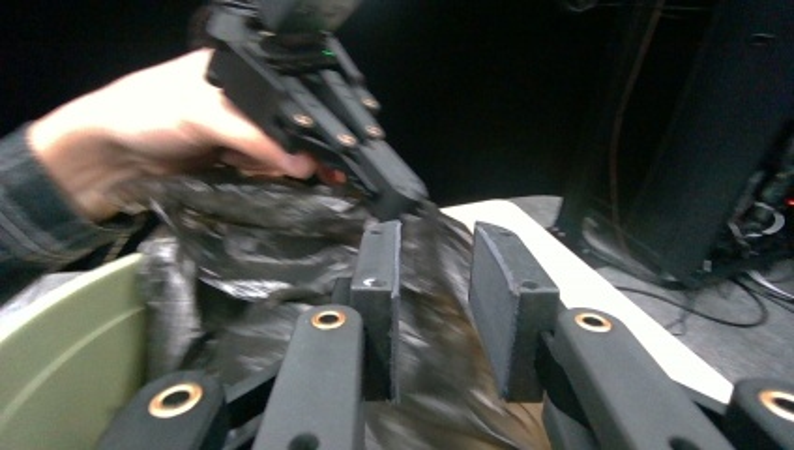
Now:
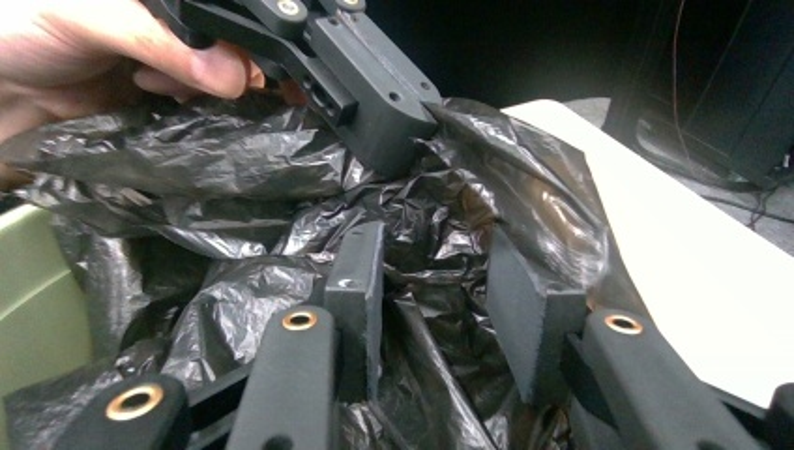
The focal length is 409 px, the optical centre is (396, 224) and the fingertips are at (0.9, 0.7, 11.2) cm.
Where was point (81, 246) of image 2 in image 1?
[155, 290]
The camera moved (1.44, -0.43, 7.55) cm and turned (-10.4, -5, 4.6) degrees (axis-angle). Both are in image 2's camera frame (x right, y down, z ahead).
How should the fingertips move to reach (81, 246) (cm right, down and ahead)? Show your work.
Same point in image 1: (155, 290)
Lens distortion: small
Corrected for the turn = (155, 290) rotated by (10.4, 5, -4.6) degrees = (207, 231)
Disparity in x = 207 - 81 = 126 px
Pixels from centre = 207 - 396 = -189 px
Depth = (focal length × move right - pixels from centre × move ahead) / disparity = (409 × 1.44 - (-189) × 7.55) / 126 = (588.96 - (-1426.95)) / 126 = 2015.91 / 126 = 16.0 cm
Right of the camera ≈ -12.5 cm
Down from the camera ≈ 0.9 cm
Offset = (right, down, depth) - fingertips = (-12.5, 0.9, 16.0) - (0.9, 0.7, 11.2) = (-13.4, 0.2, 4.8) cm
Between the fingers? no
